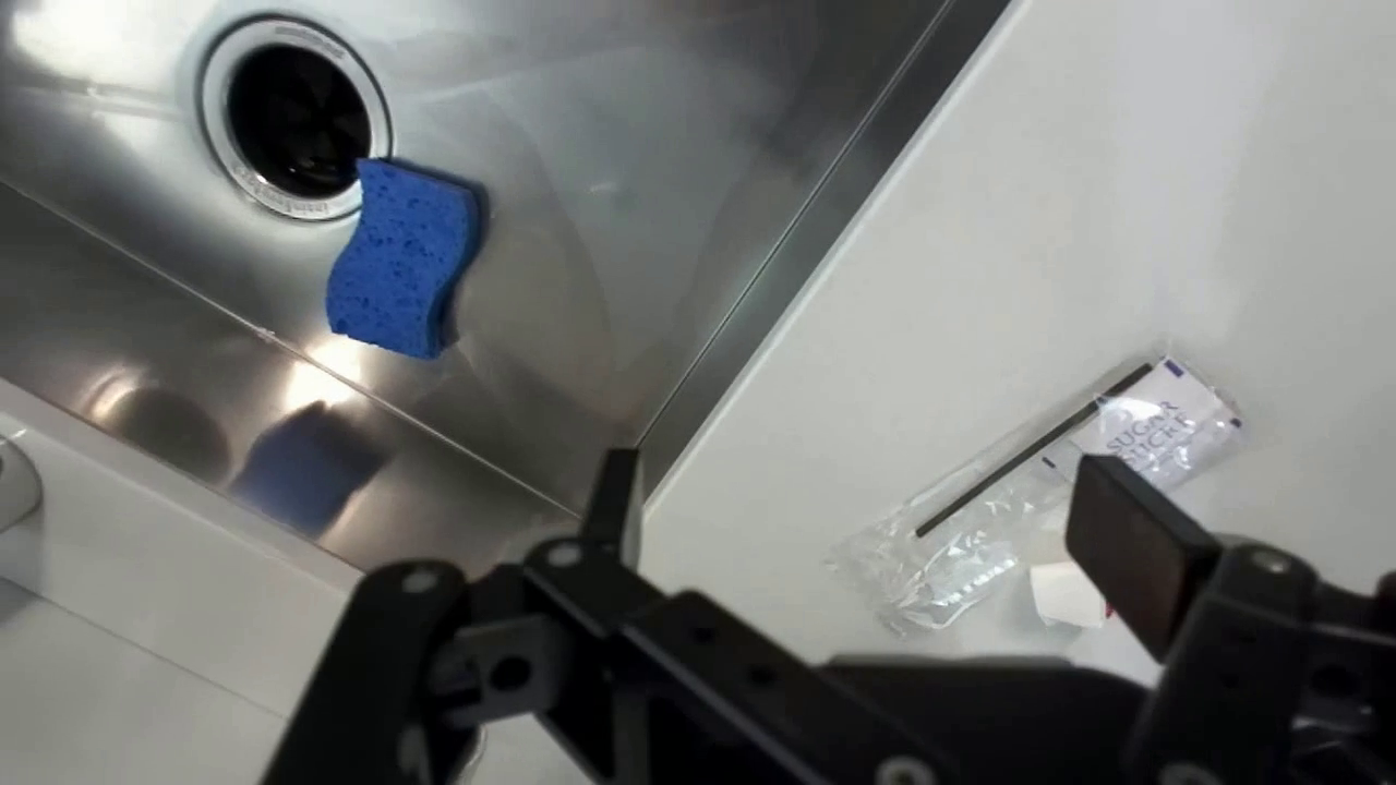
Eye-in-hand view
> How wide does the blue sponge measure? Measure in cm. Digits only.
7.4
